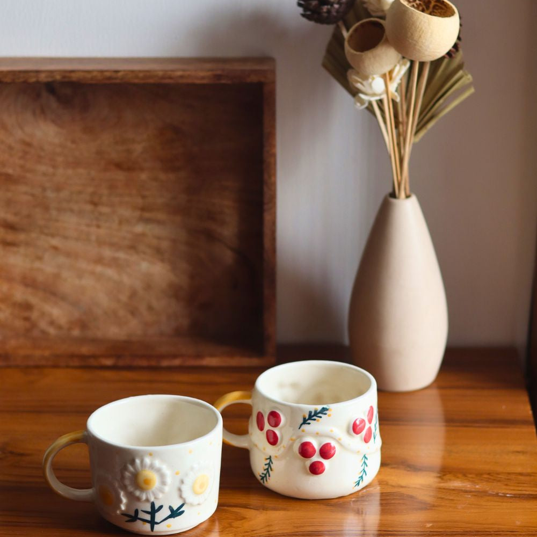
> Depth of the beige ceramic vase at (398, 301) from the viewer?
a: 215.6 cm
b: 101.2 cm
b
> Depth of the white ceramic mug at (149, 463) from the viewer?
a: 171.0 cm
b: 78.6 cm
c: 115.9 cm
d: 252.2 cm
b
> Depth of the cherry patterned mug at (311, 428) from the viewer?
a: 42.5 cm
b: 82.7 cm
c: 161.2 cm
b
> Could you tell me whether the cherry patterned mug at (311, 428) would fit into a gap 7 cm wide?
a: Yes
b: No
b
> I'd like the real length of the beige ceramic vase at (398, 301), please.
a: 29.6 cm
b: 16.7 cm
b
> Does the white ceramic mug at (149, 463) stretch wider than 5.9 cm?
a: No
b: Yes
b
